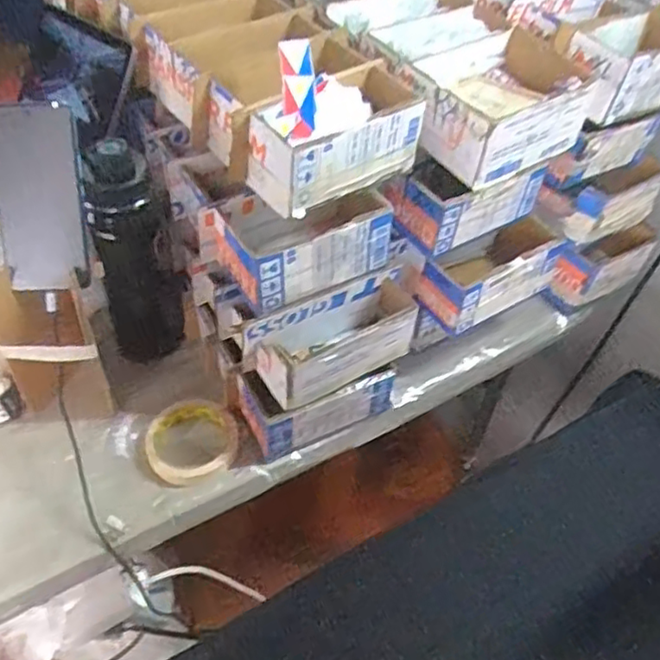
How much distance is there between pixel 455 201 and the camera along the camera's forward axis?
669mm

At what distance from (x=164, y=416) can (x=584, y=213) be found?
0.546 metres

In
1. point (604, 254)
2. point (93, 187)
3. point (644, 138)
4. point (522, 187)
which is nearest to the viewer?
point (93, 187)

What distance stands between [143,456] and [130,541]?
0.086 m

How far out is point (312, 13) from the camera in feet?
2.416

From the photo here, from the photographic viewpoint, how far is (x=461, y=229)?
2.307 feet

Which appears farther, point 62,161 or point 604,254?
point 604,254

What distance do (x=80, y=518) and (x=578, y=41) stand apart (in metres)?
0.719

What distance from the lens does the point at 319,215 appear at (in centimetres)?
71.4

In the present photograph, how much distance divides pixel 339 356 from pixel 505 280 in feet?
0.731

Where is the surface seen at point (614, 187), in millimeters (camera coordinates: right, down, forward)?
(368, -185, 863)

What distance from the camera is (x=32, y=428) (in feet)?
2.418

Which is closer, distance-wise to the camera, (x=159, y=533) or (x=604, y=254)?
(x=159, y=533)

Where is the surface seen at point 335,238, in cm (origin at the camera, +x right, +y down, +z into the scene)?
(0.5, -8.5, 62.4)

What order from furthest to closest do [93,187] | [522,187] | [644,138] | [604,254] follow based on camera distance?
[604,254] → [644,138] → [522,187] → [93,187]

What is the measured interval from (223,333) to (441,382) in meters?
0.276

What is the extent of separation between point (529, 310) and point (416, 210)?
10.25 inches

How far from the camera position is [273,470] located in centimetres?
72.8

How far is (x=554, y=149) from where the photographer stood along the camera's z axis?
0.708m

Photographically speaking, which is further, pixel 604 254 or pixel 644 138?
pixel 604 254

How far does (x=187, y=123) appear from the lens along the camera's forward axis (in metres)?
0.706

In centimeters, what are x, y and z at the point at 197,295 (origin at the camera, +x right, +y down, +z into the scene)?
(-14.9, -3.9, 74.9)

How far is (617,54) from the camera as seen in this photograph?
0.693 m
